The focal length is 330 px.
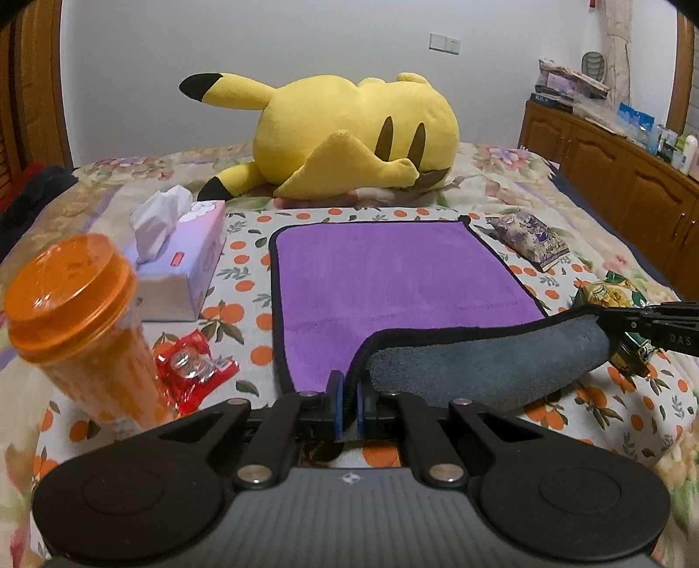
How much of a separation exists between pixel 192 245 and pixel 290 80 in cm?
140.1

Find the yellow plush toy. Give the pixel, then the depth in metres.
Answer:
(350, 136), 0.424 metres

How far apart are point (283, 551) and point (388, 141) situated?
1.911ft

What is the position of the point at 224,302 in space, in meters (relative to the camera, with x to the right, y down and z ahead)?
(-0.129, -0.001, 0.307)

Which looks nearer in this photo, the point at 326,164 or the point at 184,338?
the point at 184,338

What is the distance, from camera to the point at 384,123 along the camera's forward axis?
1.664ft

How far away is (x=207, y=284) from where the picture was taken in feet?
1.04

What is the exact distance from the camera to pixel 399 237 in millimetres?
426

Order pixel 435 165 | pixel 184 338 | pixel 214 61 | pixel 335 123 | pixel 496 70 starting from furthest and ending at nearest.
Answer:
1. pixel 496 70
2. pixel 214 61
3. pixel 435 165
4. pixel 335 123
5. pixel 184 338

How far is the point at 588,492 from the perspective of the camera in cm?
4.3

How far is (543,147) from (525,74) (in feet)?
1.54

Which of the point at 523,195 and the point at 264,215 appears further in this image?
the point at 523,195

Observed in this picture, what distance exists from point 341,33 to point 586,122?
126.1 centimetres

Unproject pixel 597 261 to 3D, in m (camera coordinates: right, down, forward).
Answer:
(0.478, -0.081, 0.498)

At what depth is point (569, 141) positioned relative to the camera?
4.081 feet

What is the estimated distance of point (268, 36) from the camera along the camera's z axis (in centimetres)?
107.8

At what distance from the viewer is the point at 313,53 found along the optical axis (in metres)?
1.18

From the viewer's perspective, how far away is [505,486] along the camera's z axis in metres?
0.05
